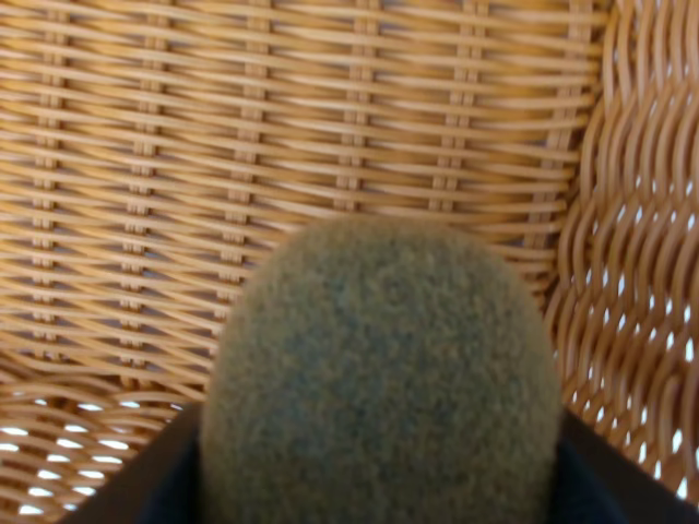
The z-distance from the camera to the surface at [40, 194] is 16.2 centimeters.
Seen from the camera, the surface at [190, 117] lies at a depth of 15.6 centimeters.
The surface at [599, 122] lies at roughly 14.9 centimeters from the camera.
Along the camera's viewing axis, the surface at [519, 178] is 15.4 centimeters out.
A straight line from the surface at [63, 192] to the surface at [190, 117] would be 3.7 centimeters long.
The scene depth at the surface at [63, 192] is 16.2 centimeters.
